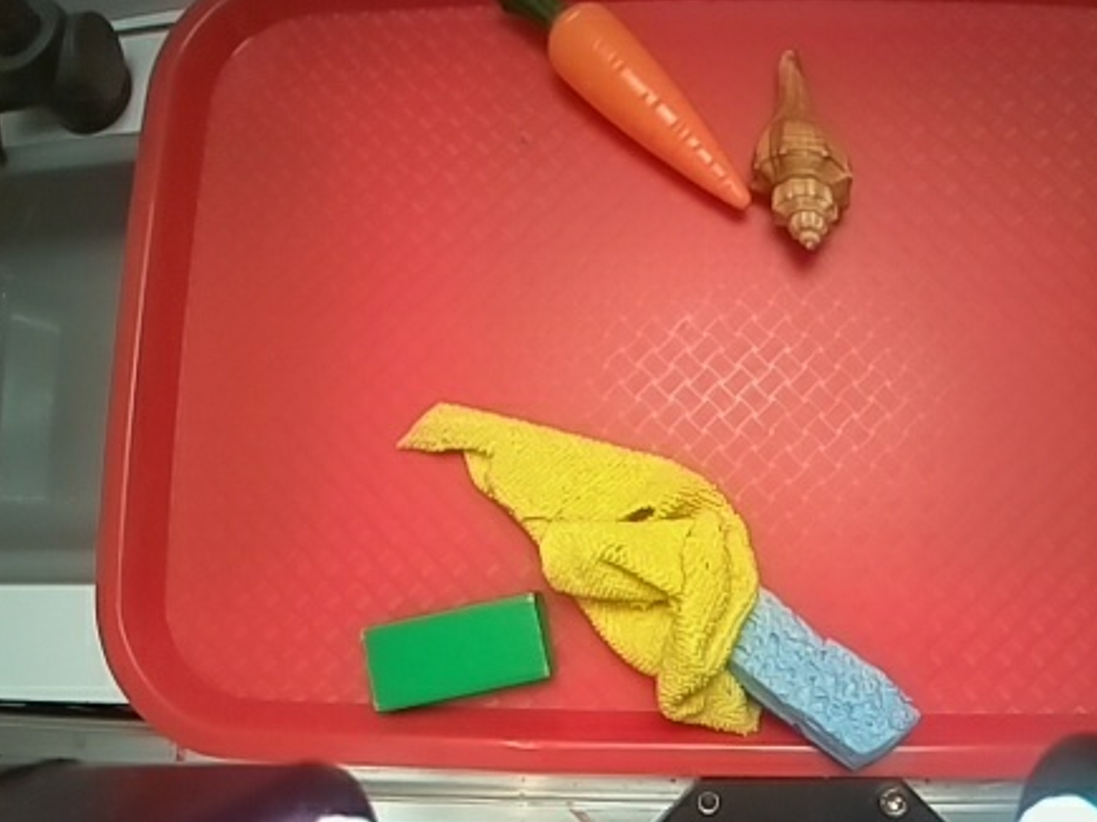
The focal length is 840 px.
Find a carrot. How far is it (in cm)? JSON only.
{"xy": [596, 51], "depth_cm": 29.9}
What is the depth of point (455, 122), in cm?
31.3
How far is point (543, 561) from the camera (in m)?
0.275
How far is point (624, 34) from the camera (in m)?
0.301
